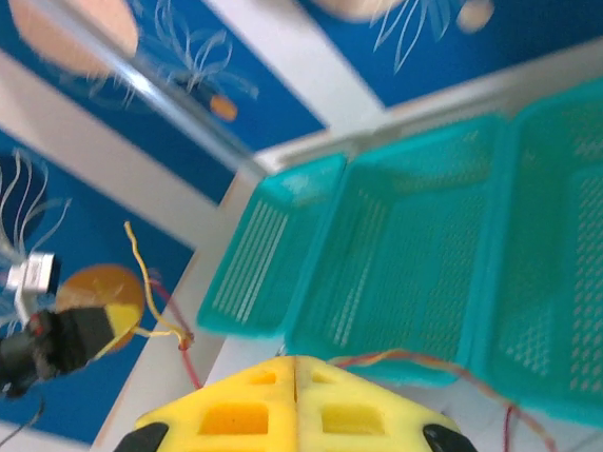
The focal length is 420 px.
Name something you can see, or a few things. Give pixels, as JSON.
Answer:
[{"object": "red-tan strand", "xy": [429, 361]}]

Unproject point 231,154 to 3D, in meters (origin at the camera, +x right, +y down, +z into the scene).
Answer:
(-0.159, -0.162, 0.933)

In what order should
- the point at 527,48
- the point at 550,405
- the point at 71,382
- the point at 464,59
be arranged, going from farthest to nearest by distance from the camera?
1. the point at 71,382
2. the point at 464,59
3. the point at 527,48
4. the point at 550,405

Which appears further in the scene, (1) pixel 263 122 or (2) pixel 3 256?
(1) pixel 263 122

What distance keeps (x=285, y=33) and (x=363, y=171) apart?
0.800ft

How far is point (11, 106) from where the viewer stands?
68.1 centimetres

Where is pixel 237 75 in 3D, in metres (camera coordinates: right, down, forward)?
(-0.113, -0.267, 0.730)

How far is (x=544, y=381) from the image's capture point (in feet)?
1.324

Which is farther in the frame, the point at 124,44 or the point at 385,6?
the point at 124,44

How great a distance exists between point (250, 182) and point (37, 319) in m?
0.640

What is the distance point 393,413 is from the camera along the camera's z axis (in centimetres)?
6.8

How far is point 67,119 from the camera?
73.7cm

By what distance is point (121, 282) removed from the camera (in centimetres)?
78.1

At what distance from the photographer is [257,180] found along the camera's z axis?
0.982 metres

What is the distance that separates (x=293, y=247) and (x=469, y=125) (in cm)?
42.4

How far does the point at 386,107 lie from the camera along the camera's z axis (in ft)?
2.177

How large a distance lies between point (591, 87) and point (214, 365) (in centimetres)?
75.3

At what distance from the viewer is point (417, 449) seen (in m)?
0.058
